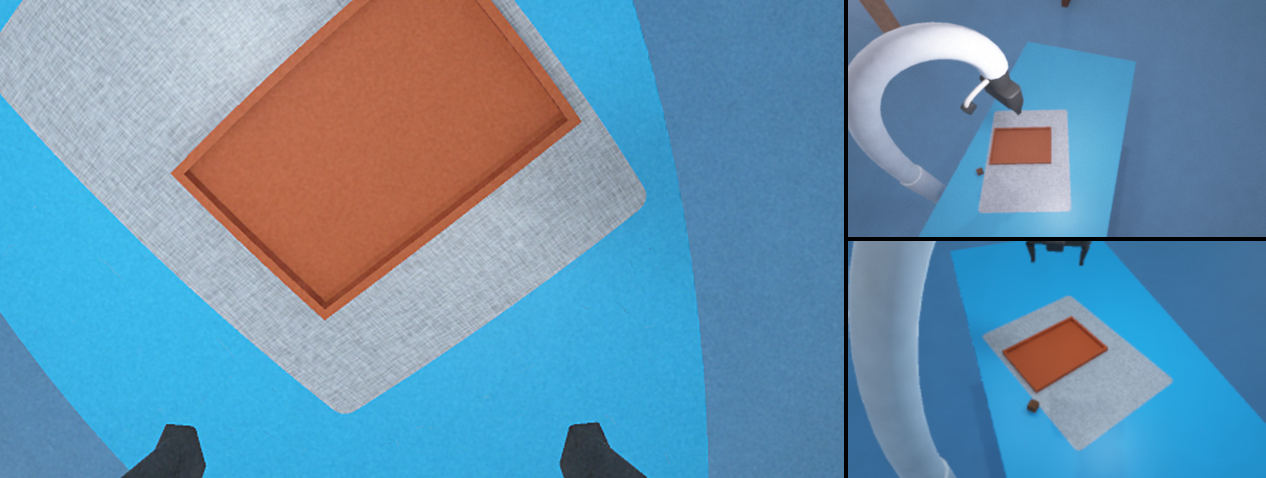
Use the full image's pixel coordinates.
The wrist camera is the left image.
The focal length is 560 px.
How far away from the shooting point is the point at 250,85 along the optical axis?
386 mm

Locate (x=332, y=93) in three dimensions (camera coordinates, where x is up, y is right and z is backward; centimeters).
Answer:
(10.5, -6.4, -39.1)

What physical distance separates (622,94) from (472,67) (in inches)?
4.83

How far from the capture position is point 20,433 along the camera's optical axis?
1.534 metres

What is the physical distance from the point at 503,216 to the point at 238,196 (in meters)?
0.212

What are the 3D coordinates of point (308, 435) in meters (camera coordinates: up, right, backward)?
(-0.203, -0.114, -0.542)

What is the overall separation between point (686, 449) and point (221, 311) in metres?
0.559

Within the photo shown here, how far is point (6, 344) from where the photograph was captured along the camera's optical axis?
4.475 feet

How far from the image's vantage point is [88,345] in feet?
1.566

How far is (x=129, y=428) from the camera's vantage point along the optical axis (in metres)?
0.529

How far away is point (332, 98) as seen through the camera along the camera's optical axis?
0.393 metres

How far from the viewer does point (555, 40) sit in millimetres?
389

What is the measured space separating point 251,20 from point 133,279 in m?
0.249

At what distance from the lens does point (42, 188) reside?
404 mm
